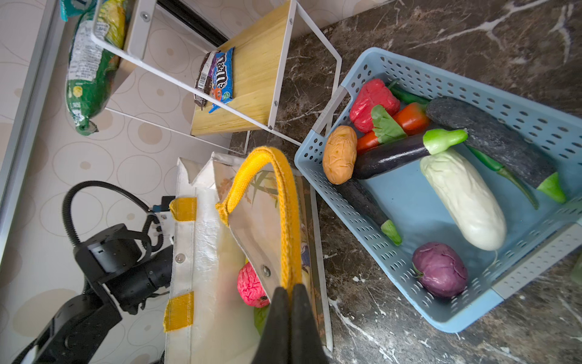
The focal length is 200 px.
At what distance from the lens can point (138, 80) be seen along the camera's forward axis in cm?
54.1

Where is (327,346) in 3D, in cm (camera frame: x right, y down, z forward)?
(6.2, 26.6, 34.8)

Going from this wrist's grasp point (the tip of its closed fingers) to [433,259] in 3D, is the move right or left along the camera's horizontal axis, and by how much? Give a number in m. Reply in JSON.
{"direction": "right", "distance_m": 0.170}

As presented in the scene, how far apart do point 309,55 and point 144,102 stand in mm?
459

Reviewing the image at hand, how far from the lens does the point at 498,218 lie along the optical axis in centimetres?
22.0

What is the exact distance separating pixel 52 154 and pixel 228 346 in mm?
540

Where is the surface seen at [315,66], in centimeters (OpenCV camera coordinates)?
(5.9, -25.6, 48.9)

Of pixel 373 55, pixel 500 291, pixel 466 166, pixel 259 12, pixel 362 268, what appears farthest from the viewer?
pixel 259 12

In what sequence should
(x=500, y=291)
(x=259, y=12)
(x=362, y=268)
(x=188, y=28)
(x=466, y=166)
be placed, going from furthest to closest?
(x=188, y=28), (x=259, y=12), (x=362, y=268), (x=466, y=166), (x=500, y=291)

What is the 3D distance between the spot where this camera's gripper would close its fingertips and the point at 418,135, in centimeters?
26.2

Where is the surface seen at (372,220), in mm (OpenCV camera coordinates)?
(134, 62, 334)

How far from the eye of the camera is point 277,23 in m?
0.337

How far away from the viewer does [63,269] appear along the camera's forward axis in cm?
48.6

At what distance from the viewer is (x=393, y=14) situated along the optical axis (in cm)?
38.3

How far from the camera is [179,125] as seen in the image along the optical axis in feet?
2.053

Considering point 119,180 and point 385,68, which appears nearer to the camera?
point 385,68

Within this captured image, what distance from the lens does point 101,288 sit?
0.299 m

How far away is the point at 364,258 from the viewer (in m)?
0.344

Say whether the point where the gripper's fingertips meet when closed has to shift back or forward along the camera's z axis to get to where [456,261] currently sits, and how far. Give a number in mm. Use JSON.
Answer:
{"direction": "forward", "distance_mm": 141}

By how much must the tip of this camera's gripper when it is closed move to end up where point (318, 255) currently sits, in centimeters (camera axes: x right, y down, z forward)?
(5.2, 8.1, 28.7)

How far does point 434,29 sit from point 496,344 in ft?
1.377

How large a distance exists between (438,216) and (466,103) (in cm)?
14.0

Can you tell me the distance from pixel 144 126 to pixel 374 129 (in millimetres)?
594

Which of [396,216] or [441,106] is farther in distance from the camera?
[396,216]

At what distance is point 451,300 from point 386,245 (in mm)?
90

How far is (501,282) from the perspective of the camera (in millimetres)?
184

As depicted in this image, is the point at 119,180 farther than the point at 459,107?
Yes
